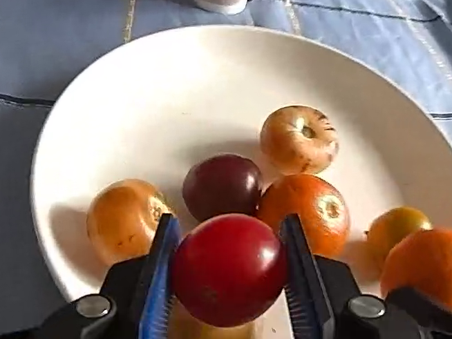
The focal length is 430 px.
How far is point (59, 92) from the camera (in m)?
0.276
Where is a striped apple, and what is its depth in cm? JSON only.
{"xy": [297, 139], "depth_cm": 23.4}
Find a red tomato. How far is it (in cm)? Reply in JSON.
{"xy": [228, 270], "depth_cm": 9.8}
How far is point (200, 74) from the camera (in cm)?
29.0
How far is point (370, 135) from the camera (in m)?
0.290
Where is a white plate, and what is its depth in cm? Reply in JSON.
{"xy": [166, 83], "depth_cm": 27.6}
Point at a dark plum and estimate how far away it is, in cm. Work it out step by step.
Location: (222, 185)
Opposite edges: (182, 191), (261, 182)
Apparent size = √((261 − 182)² + (191 − 182)²) = 80 px
Physical size ≈ 3.9 cm
Distance from the camera = focal length × physical size ÷ apparent size = 430 × 3.9 ÷ 80 = 21.0 cm
